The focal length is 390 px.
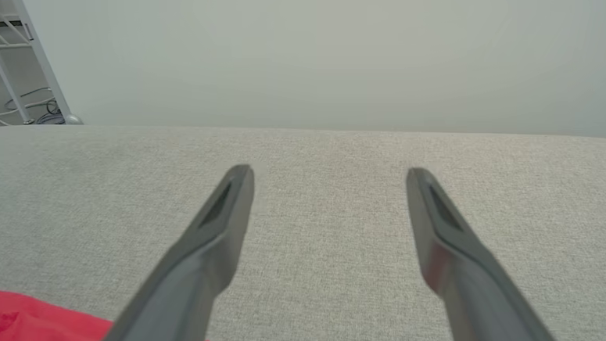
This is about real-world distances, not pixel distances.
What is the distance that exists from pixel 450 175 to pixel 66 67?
0.83 m

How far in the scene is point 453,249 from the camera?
0.08 meters

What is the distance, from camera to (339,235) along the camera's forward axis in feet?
1.11

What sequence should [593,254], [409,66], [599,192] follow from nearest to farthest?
1. [593,254]
2. [599,192]
3. [409,66]

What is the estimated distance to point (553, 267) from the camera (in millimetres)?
296

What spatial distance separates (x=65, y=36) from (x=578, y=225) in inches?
36.15

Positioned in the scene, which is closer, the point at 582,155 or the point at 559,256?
the point at 559,256

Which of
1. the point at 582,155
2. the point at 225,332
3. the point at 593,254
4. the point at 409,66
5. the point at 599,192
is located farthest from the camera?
the point at 409,66

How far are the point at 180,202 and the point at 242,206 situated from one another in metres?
0.31

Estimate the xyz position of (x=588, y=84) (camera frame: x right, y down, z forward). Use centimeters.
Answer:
(46.9, -14.1, 59.9)

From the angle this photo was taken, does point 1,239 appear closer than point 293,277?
No

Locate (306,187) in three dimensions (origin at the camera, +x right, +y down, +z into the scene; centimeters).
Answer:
(0.4, 1.7, 39.6)

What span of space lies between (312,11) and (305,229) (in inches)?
16.88

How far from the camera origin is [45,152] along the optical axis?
506 mm

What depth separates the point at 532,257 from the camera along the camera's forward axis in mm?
305

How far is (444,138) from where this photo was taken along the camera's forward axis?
1.561 ft

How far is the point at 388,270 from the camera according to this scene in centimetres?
30.5

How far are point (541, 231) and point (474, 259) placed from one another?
0.31 meters

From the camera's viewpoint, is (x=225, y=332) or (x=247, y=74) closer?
(x=225, y=332)

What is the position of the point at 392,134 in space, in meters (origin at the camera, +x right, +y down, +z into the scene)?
(0.116, -0.046, 0.494)

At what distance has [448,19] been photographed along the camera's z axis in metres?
0.59

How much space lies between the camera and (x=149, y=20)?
71.1 cm

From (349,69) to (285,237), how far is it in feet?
1.40
